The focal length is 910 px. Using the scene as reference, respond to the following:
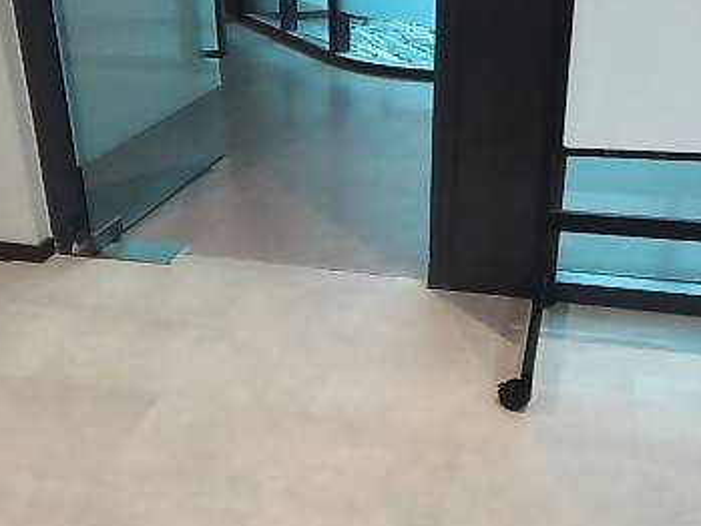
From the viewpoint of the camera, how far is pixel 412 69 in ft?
13.62

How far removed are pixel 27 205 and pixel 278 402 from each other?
1.06m

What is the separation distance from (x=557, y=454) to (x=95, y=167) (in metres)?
1.53

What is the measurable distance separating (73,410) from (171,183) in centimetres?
134.5

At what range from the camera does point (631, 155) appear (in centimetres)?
181.6

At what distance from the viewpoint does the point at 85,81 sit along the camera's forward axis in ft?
8.07

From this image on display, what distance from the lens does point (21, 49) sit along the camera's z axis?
232.9cm

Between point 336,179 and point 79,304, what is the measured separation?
1151 millimetres

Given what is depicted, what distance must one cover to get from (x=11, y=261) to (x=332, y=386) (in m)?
1.13

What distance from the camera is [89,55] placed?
247.1 centimetres

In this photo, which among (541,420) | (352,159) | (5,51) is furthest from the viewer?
(352,159)

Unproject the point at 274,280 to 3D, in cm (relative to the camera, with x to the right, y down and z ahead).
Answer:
(-20.2, 4.5, 241.1)

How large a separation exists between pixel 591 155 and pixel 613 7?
0.950 ft

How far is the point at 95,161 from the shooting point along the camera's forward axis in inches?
100.27

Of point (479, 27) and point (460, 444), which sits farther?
point (479, 27)

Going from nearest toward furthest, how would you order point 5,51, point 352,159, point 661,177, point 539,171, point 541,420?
point 541,420
point 661,177
point 539,171
point 5,51
point 352,159

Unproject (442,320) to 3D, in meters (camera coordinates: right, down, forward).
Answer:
(0.221, 0.137, 2.180)

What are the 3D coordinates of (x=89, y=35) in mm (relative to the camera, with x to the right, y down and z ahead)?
(-703, -613, 2461)

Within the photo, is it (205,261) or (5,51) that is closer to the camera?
(5,51)

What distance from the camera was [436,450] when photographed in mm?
1697

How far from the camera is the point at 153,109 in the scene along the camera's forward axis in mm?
2873

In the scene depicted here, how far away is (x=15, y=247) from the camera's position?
253.7 centimetres

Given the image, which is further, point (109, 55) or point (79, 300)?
point (109, 55)
